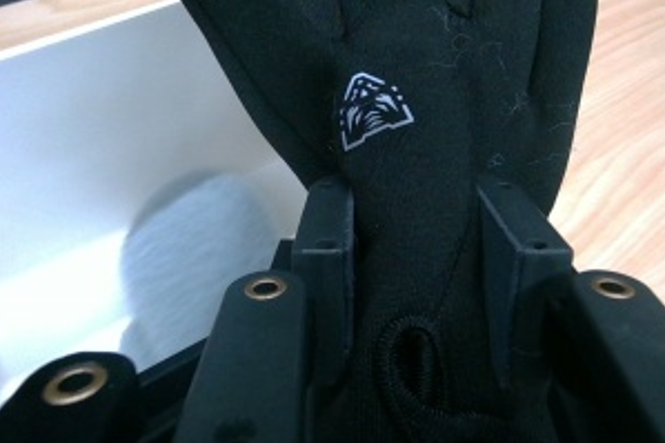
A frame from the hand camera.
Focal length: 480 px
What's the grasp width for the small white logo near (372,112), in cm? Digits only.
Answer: 1.3
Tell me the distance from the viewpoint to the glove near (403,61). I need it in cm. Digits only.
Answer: 10.8
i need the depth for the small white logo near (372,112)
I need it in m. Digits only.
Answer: 0.104
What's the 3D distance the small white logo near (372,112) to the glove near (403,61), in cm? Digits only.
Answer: 1.5
